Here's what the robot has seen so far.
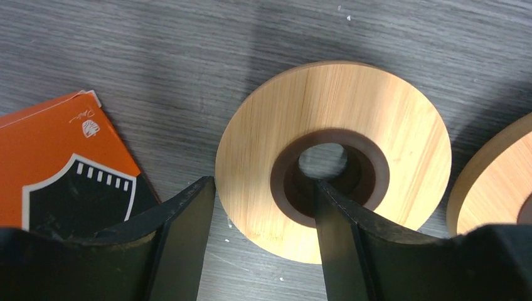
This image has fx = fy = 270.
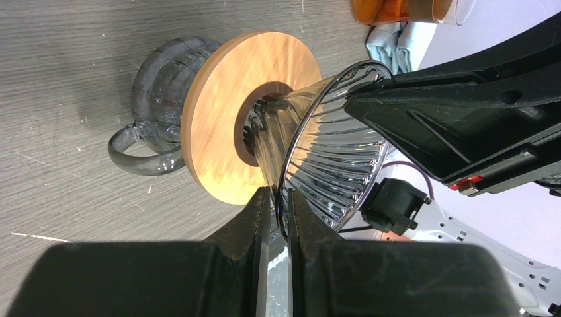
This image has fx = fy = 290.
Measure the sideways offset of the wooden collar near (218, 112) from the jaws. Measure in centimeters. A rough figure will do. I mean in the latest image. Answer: Should be 3 centimetres to the left.
